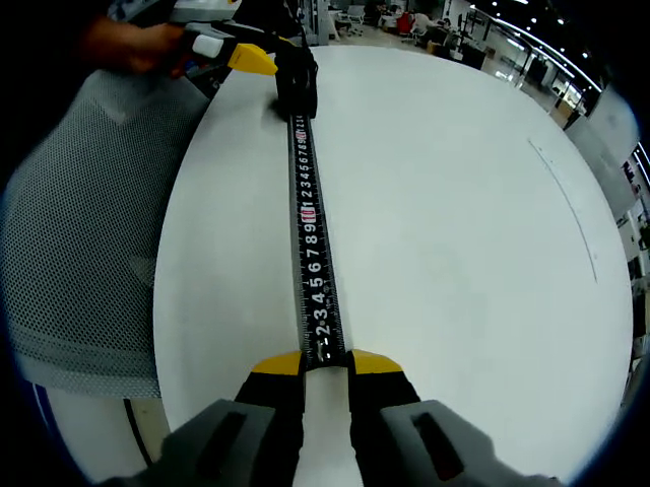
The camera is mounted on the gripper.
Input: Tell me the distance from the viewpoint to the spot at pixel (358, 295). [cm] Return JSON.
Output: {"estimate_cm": 14.0}
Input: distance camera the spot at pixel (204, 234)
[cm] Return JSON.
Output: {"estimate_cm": 16.1}
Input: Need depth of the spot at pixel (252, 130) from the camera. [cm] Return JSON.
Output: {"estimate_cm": 21.4}
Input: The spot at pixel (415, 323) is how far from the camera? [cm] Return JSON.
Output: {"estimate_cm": 13.2}
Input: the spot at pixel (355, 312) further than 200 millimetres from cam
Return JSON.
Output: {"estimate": false}
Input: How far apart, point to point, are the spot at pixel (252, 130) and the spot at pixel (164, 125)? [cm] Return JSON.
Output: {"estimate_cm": 14.6}
